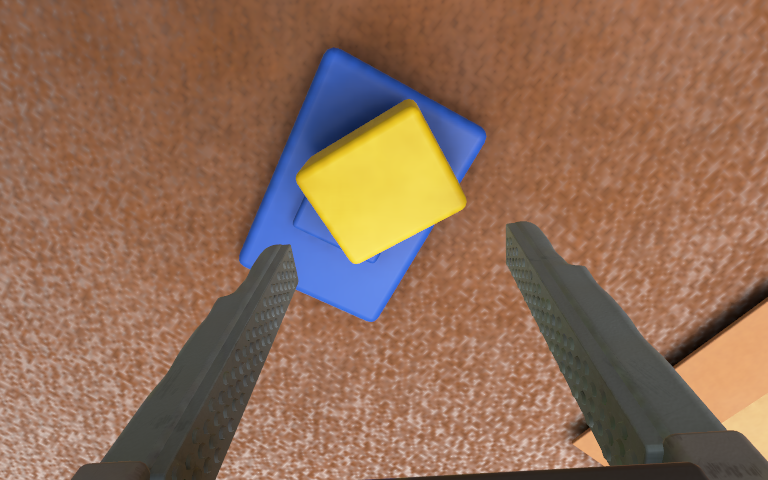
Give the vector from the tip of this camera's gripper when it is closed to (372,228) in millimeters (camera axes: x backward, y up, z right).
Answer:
(-24, 10, -11)

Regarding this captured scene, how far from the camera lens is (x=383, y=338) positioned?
279mm

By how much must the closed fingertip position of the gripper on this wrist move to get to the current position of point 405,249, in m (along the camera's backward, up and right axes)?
(-0.072, 0.000, 0.006)

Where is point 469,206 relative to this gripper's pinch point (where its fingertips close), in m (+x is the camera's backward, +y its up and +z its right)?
(-0.074, 0.024, 0.042)

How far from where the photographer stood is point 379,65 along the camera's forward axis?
21.4cm

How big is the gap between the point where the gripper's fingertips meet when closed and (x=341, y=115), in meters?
0.084

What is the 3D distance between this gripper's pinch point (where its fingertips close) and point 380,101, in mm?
83

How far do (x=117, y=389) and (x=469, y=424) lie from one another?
0.246 m

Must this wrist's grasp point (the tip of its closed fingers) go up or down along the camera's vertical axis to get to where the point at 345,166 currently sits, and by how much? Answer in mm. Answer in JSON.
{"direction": "up", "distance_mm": 36}

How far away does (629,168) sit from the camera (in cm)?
23.1

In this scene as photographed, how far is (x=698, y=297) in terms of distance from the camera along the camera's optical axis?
26.1 cm

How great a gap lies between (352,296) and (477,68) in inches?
5.47

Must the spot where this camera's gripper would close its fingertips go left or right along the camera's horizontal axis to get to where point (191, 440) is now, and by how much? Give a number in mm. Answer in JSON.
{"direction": "left", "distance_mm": 44}

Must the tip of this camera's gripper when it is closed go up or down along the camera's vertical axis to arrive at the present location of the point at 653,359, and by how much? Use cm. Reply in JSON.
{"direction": "down", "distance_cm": 1.9}

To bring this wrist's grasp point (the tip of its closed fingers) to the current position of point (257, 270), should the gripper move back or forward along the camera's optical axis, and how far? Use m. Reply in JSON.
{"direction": "back", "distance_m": 0.020}

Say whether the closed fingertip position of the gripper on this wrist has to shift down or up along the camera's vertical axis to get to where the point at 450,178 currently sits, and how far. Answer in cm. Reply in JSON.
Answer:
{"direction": "up", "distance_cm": 3.1}

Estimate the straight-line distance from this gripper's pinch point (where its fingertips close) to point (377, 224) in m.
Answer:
0.027

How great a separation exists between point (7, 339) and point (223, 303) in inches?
10.21

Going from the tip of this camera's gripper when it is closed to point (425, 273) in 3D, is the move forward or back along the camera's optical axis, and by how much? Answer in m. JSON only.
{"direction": "forward", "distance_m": 0.091}

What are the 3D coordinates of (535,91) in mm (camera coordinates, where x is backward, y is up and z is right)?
(-217, 74, 75)
